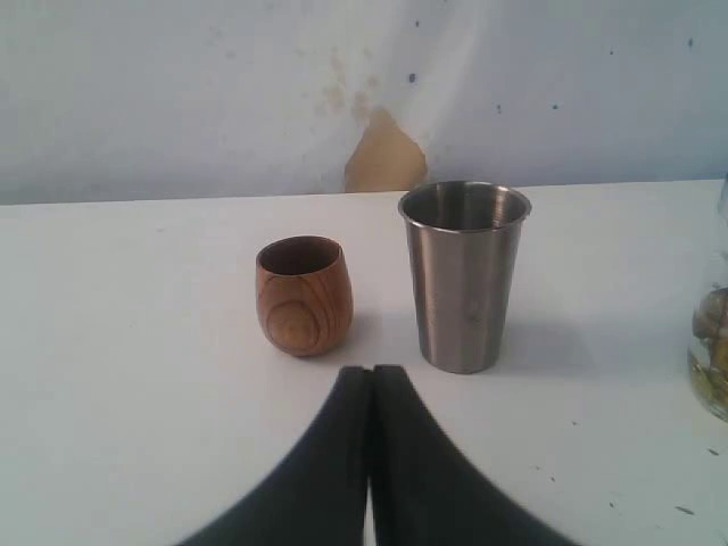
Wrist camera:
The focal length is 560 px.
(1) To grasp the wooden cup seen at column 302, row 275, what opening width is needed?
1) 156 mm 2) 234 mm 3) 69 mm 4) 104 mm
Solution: 3)
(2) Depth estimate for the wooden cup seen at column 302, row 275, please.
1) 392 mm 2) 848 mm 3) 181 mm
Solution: 1)
